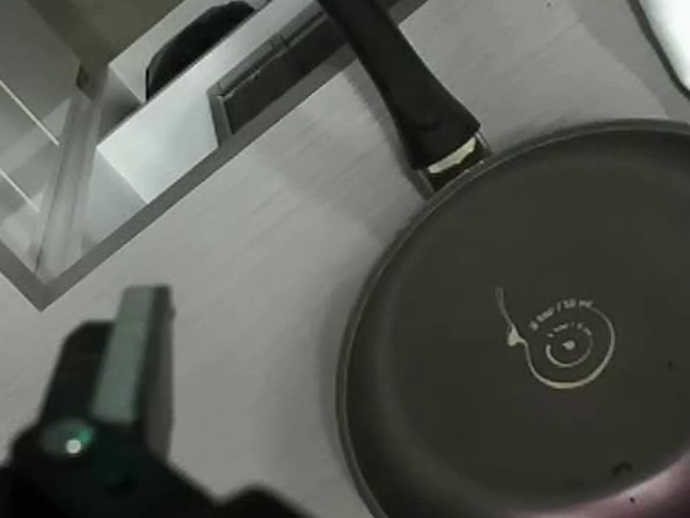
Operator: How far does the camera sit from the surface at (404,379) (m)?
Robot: approx. 0.705 m
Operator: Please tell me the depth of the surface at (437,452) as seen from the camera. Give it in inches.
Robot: approx. 28.6 in
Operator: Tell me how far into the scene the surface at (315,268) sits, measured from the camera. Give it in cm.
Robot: approx. 68.2 cm
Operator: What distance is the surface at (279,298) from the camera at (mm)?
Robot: approx. 686 mm
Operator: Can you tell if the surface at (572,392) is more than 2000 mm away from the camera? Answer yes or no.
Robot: no
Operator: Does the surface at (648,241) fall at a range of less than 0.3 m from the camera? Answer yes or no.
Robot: no
